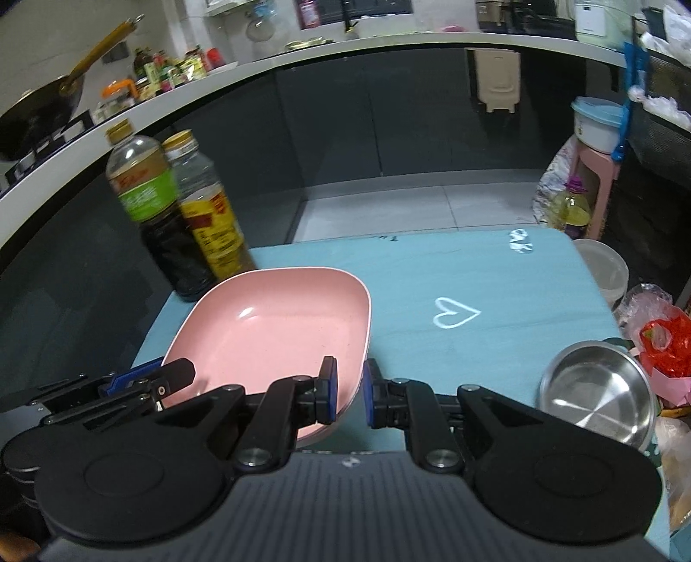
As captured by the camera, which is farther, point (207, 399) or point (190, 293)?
point (190, 293)

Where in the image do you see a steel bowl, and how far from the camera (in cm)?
[598, 391], 21.1 cm

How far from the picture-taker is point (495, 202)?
1316 mm

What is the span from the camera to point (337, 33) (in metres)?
1.329

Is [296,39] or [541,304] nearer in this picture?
[541,304]

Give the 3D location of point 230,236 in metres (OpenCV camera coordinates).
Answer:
(-0.132, -0.057, 0.343)

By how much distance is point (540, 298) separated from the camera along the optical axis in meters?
0.302

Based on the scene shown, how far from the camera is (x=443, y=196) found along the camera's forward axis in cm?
140.3

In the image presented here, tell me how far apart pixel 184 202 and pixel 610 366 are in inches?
17.77

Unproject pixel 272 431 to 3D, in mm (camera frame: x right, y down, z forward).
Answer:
(-17, 33, 67)

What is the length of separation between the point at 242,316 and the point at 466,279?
242mm

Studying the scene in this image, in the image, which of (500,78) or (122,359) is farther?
(500,78)

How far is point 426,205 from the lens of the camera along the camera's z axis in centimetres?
137.3

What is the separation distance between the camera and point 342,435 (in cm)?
24.4

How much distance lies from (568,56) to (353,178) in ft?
3.930

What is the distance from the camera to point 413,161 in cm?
136.8

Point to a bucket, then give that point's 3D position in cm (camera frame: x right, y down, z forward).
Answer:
(603, 270), at (75.6, -4.8, 73.2)

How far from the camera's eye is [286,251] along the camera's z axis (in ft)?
1.451

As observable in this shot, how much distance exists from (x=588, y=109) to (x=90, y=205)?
1219 millimetres
